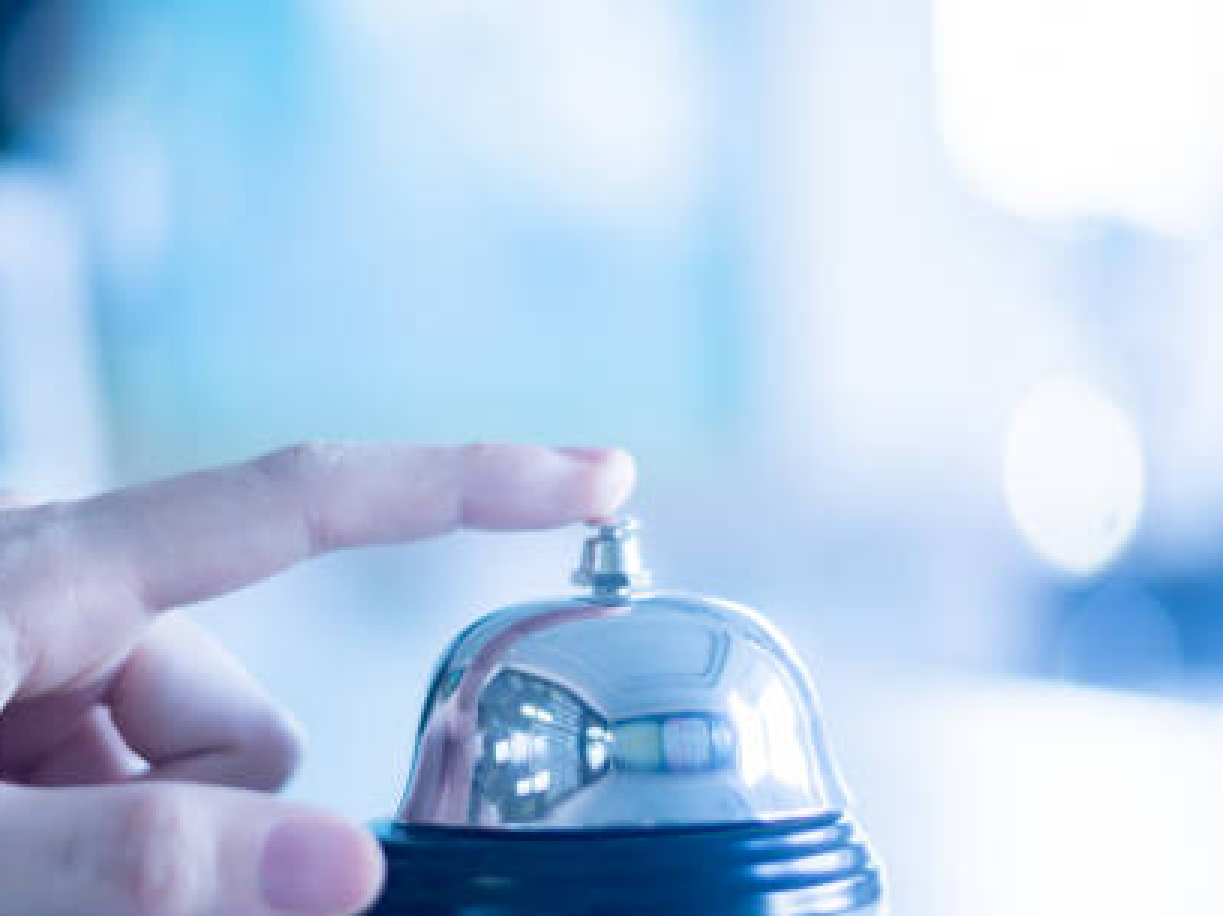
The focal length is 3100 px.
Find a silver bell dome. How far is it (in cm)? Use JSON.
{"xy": [623, 773], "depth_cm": 54.0}
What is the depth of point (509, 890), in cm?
54.0
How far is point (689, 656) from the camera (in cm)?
55.3
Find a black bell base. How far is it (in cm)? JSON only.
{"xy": [620, 875], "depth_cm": 53.7}
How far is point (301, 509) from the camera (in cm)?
58.1
